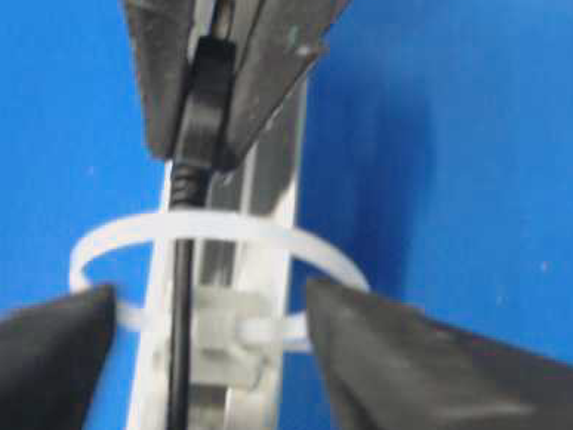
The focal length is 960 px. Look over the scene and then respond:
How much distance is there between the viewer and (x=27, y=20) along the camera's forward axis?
0.262 m

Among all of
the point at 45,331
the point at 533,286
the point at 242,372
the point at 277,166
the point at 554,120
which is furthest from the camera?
the point at 554,120

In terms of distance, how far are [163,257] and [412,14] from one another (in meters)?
0.118

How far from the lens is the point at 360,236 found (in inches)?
9.48

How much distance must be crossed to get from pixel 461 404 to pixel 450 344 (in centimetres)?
1.9

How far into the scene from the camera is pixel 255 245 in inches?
7.85

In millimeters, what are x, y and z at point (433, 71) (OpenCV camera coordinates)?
(40, -39, 266)

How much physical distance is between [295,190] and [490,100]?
0.079 m

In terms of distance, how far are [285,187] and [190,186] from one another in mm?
48

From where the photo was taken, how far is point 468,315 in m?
0.234

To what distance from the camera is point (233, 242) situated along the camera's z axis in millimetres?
201

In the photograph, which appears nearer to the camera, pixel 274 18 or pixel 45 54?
pixel 274 18

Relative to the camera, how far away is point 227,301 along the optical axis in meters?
0.192

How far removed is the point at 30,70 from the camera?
0.255 meters

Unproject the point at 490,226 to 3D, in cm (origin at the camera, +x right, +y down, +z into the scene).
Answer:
(5.1, 0.3, 24.6)

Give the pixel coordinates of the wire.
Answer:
(178, 372)

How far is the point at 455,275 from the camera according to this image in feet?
0.783

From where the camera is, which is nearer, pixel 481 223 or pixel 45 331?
pixel 45 331
